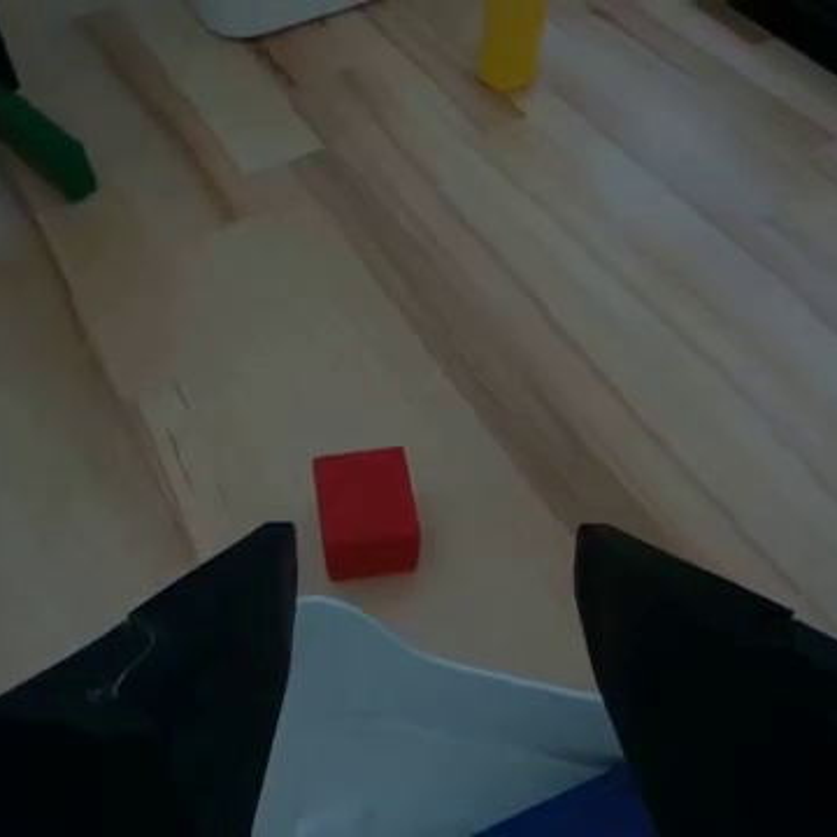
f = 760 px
If the yellow bar were picked up and set down at the red block seen at (366,496), it would have traveled across the image to the left.
Pushing the yellow bar to the red block seen at (366,496) moves it, in depth from the camera, closer
The vertical direction in the picture that takes the red block seen at (366,496) to the yellow bar is up.
